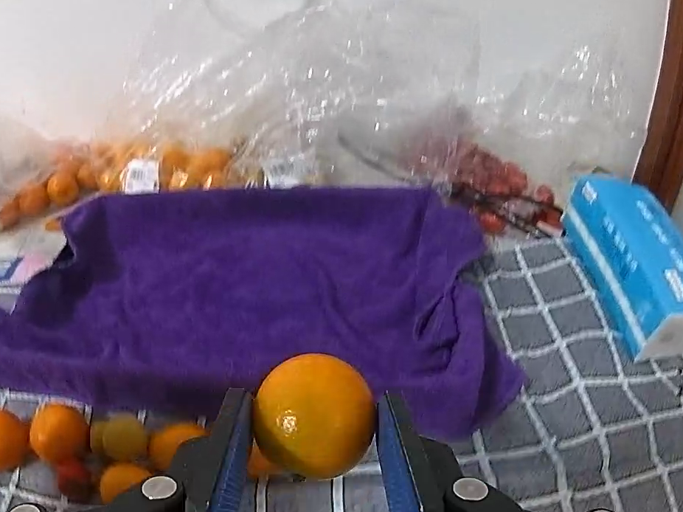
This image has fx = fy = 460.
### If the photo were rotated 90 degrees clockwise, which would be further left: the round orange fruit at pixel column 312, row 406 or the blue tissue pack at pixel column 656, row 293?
the round orange fruit

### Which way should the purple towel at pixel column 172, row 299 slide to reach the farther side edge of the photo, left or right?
right

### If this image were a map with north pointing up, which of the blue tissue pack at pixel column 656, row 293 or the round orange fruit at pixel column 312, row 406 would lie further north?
the blue tissue pack

